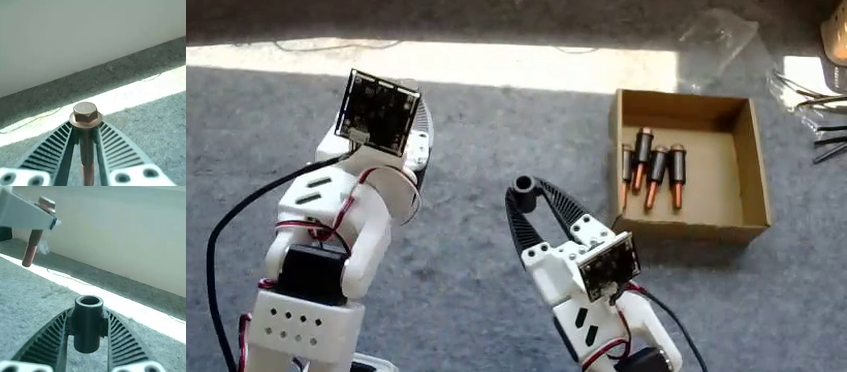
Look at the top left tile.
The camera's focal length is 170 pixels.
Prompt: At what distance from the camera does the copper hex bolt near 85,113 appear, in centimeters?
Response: Approx. 10.3 cm.

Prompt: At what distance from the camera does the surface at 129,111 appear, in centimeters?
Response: Approx. 36.3 cm.

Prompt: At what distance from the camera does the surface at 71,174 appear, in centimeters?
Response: Approx. 29.8 cm.

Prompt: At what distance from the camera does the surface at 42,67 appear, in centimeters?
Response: Approx. 45.8 cm.

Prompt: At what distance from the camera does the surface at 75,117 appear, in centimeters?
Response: Approx. 10.7 cm.

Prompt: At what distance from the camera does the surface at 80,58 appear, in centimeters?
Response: Approx. 46.7 cm.

